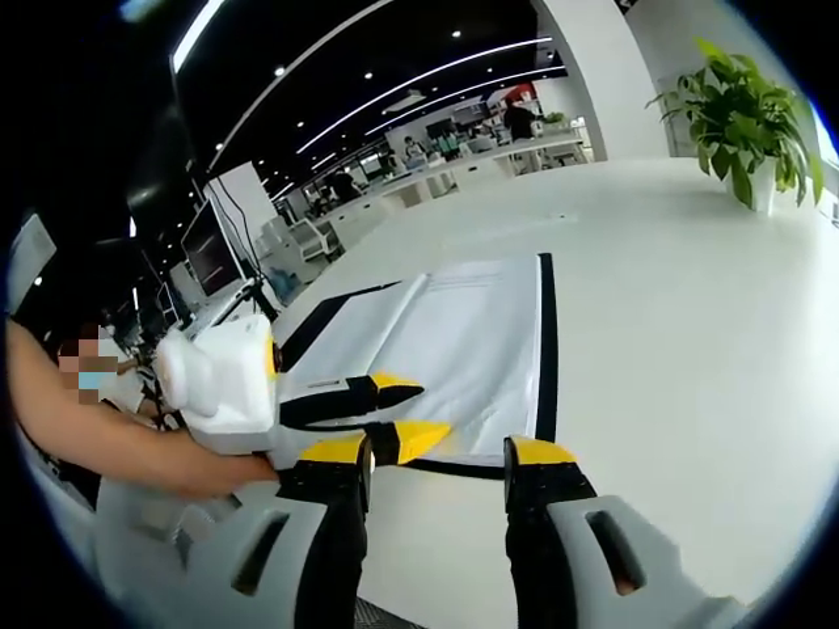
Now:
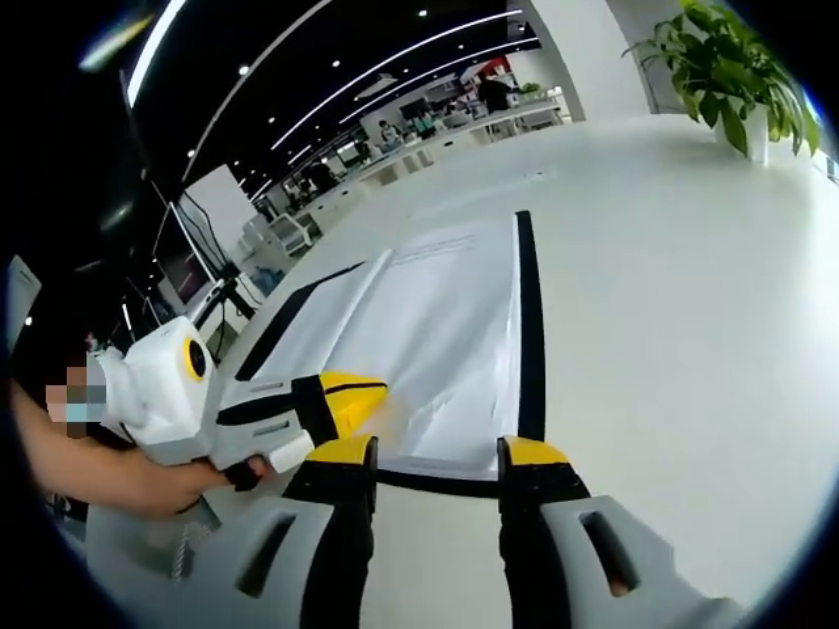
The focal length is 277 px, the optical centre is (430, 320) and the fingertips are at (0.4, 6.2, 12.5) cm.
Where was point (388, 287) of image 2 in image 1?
[425, 309]
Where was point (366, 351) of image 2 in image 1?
[408, 361]
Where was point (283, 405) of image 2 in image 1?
[342, 401]
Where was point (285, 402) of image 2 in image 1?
[343, 398]
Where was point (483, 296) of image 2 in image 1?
[511, 326]
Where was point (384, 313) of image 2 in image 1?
[423, 332]
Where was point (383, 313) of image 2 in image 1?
[422, 332]
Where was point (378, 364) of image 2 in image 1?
[418, 372]
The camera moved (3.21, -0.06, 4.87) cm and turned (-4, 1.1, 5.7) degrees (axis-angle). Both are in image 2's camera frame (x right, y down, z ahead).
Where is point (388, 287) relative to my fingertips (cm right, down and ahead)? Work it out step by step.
Same point in image 1: (425, 309)
Lens distortion: small
Without the rotation = (425, 309) rotated by (4, -1.1, -5.7) degrees = (418, 290)
Disparity in x = 418 - 388 = 30 px
Pixels from centre = 418 - 430 = -12 px
Depth = (focal length · move right - pixels from centre · move ahead) / disparity = (277 · 3.21 - (-12) · 4.87) / 30 = (889.17 - (-58.44)) / 30 = 947.61 / 30 = 31.6 cm
Right of the camera = (x - centre x) · depth / focal length = (388 - 430) · 31.6 / 277 = -4.8 cm
Down from the camera = (y - centre y) · depth / focal length = (287 - 320) · 31.6 / 277 = -3.8 cm
From the fingertips = (right, down, depth) - fingertips = (-4.8, -3.8, 31.6) - (0.4, 6.2, 12.5) = (-5.2, -10.0, 19.1) cm
If I closed now, would that point be between the fingertips? no
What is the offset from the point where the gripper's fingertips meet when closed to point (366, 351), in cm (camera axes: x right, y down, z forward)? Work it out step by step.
Same point in image 1: (408, 361)
Lens distortion: small
Without the rotation = (408, 361) rotated by (4, -1.1, -5.7) degrees = (406, 344)
Disparity in x = 406 - 366 = 40 px
Pixels from centre = 406 - 430 = -24 px
Depth = (focal length · move right - pixels from centre · move ahead) / disparity = (277 · 3.21 - (-24) · 4.87) / 40 = (889.17 - (-116.88)) / 40 = 1006.05 / 40 = 25.2 cm
Right of the camera = (x - centre x) · depth / focal length = (366 - 430) · 25.2 / 277 = -5.8 cm
Down from the camera = (y - centre y) · depth / focal length = (351 - 320) · 25.2 / 277 = 2.8 cm
From the fingertips = (right, down, depth) - fingertips = (-5.8, 2.8, 25.2) - (0.4, 6.2, 12.5) = (-6.2, -3.4, 12.7) cm
If I closed now, would that point be between the fingertips? no
